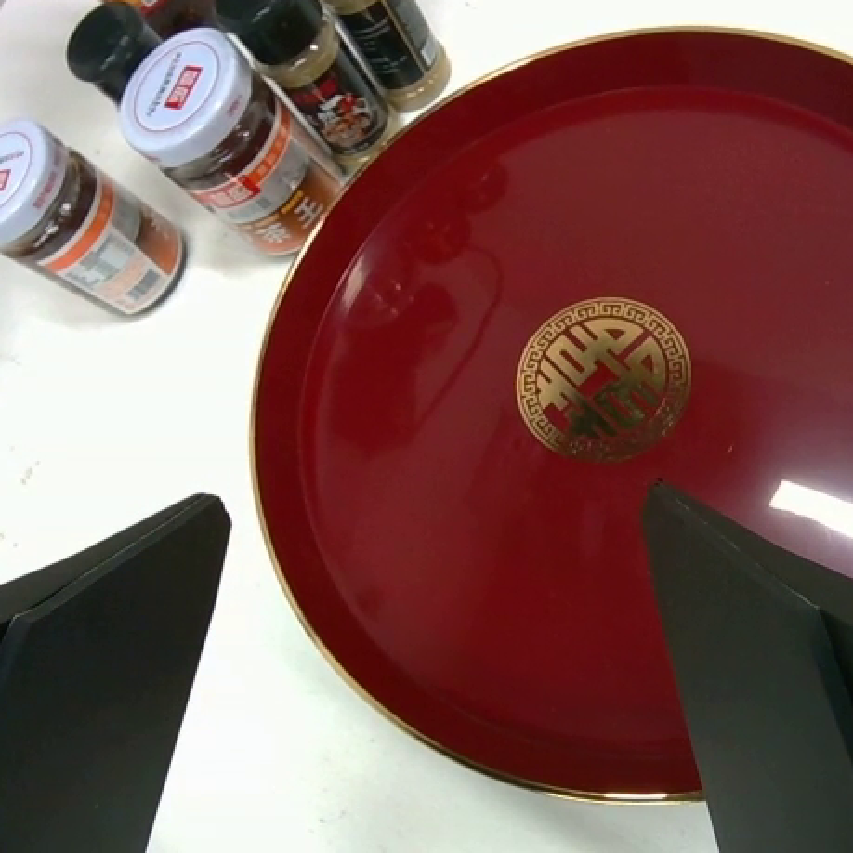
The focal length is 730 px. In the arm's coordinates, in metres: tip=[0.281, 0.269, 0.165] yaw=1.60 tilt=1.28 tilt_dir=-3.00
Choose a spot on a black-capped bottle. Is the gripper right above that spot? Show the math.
Black-capped bottle: pixel (264, 6)
Where the gripper would land: (583, 596)
Gap right in the image ~ -0.085 m
Gap up in the image ~ 0.220 m
Image right, in the arm's axes = (cos(yaw), sin(yaw)) = (cos(1.60), sin(1.60)) = (-0.029, 1.000)
Image up, in the arm's axes = (-sin(yaw), cos(yaw)) = (-1.000, -0.029)
Move = gap right * image right + gap up * image up = -0.085 * (-0.029, 1.000) + 0.220 * (-1.000, -0.029) = (-0.218, -0.091) m
Goal = tip + move = (0.281, 0.269) + (-0.218, -0.091) = (0.063, 0.178) m
Length of the move = sqrt((-0.218)**2 + (-0.091)**2) = 0.236 m
Lined up (within 0.02 m)? 0.236 >= 0.02, so no
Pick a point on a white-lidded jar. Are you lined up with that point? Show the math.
White-lidded jar: pixel (30, 197)
Where the gripper would land: (583, 596)
Gap right in the image ~ -0.213 m
Gap up in the image ~ 0.175 m
Image right, in the arm's axes = (cos(yaw), sin(yaw)) = (cos(1.60), sin(1.60)) = (-0.029, 1.000)
Image up, in the arm's axes = (-sin(yaw), cos(yaw)) = (-1.000, -0.029)
Move = gap right * image right + gap up * image up = -0.213 * (-0.029, 1.000) + 0.175 * (-1.000, -0.029) = (-0.169, -0.218) m
Goal = tip + move = (0.281, 0.269) + (-0.169, -0.218) = (0.112, 0.051) m
Length of the move = sqrt((-0.169)**2 + (-0.218)**2) = 0.276 m
Lined up (within 0.02 m)? 0.276 >= 0.02, so no
